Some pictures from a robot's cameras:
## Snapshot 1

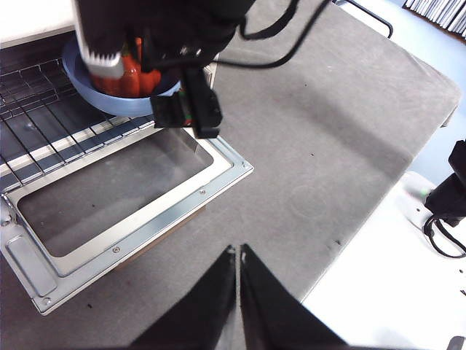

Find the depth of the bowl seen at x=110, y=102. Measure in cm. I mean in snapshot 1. 38.0
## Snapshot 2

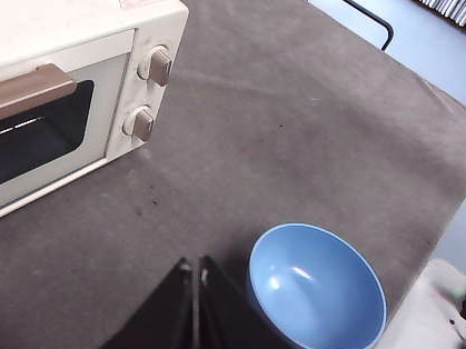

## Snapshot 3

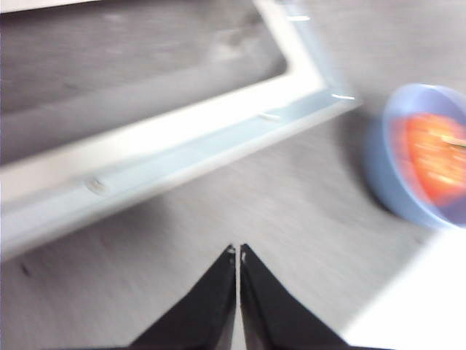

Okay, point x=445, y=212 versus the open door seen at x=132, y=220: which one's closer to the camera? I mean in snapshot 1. open door seen at x=132, y=220
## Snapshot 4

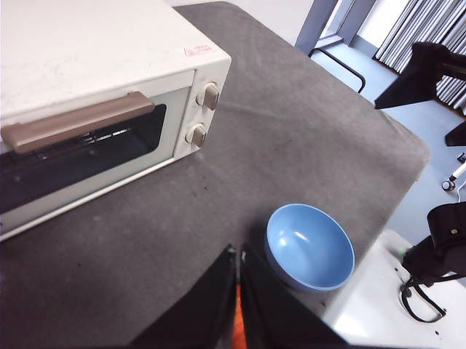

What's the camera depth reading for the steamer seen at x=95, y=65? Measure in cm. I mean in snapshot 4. 33.5
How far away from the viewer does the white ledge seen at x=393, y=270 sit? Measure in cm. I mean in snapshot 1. 45.9
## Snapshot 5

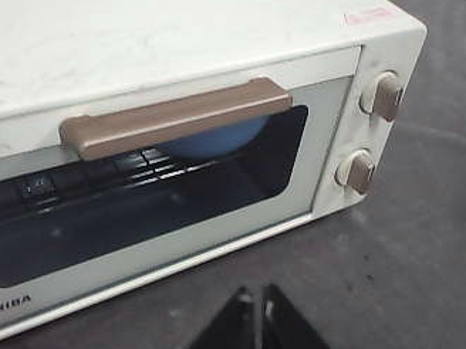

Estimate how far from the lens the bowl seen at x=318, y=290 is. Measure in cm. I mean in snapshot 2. 53.4
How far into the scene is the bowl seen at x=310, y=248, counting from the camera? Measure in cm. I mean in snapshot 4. 52.3
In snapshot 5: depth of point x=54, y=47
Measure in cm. 36.3
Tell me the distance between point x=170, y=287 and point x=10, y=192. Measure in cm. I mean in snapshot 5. 18.5
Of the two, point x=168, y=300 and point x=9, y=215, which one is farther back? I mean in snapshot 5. point x=168, y=300
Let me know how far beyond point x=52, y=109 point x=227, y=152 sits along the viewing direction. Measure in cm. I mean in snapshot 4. 33.5
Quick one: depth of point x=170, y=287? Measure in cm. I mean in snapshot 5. 50.8
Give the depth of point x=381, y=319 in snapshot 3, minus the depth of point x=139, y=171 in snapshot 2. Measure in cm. -29.9
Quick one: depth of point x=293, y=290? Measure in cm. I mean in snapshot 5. 52.5
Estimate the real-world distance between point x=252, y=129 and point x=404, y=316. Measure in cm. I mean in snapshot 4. 42.9
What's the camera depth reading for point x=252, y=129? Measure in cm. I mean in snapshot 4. 69.9
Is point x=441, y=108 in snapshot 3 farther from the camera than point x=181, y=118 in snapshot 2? no
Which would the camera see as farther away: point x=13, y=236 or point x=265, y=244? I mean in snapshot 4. point x=265, y=244
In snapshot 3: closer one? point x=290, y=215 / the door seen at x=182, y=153 door seen at x=182, y=153
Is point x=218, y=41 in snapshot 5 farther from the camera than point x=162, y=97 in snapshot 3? yes
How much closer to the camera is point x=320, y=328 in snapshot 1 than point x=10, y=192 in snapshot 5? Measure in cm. 28.5
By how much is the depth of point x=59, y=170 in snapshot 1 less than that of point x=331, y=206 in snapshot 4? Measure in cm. 22.0
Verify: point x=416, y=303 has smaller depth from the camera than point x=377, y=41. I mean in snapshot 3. yes
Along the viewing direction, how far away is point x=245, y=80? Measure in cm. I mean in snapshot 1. 64.2
